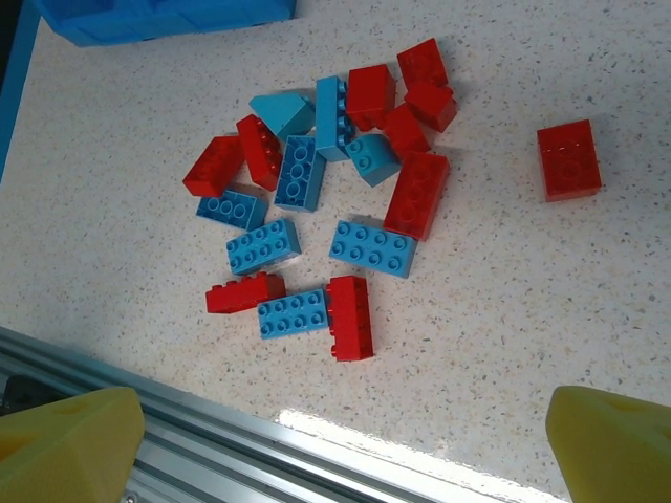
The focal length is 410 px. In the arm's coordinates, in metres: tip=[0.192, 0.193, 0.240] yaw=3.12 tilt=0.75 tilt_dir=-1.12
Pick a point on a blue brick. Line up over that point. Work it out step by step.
Blue brick: at (381, 250)
Spot straight below the gripper: (465, 356)
Gap right in the image ≈ -0.055 m
Gap up in the image ≈ 0.080 m
Image right, in the arm's axes = (cos(yaw), sin(yaw)) = (cos(3.12), sin(3.12)) = (-1.000, 0.022)
Image up, in the arm's axes = (-sin(yaw), cos(yaw)) = (-0.022, -1.000)
Move = gap right × image right + gap up × image up = -0.055 × (-1.000, 0.022) + 0.080 × (-0.022, -1.000) = (0.053, -0.081) m
New position = tip + move = (0.192, 0.193) + (0.053, -0.081) = (0.245, 0.112) m
Distance to move = √(0.053² + (-0.081)²) = 0.097 m
Lined up already (within 0.02 m)? 0.097 ≥ 0.02, so no
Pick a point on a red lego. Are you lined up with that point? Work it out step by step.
Red lego: at (569, 165)
Spot straight below the gripper: (465, 356)
Gap right in the image ≈ 0.079 m
Gap up in the image ≈ 0.126 m
Image right, in the arm's axes = (cos(yaw), sin(yaw)) = (cos(3.12), sin(3.12)) = (-1.000, 0.022)
Image up, in the arm's axes = (-sin(yaw), cos(yaw)) = (-0.022, -1.000)
Move = gap right × image right + gap up × image up = 0.079 × (-1.000, 0.022) + 0.126 × (-0.022, -1.000) = (-0.082, -0.124) m
New position = tip + move = (0.192, 0.193) + (-0.082, -0.124) = (0.110, 0.069) m
Distance to move = √((-0.082)² + (-0.124)²) = 0.149 m
Lined up (within 0.02 m)? 0.149 ≥ 0.02, so no
